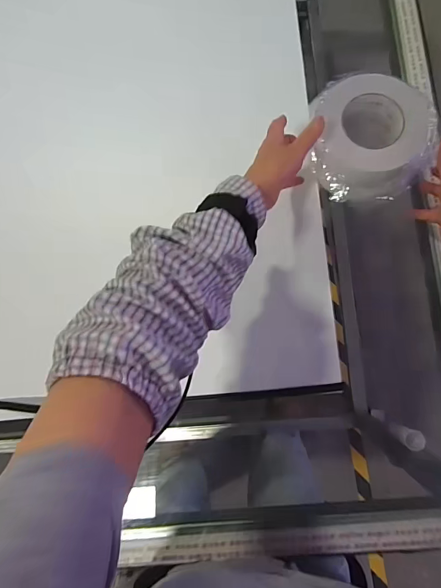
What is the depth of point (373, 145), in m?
0.434
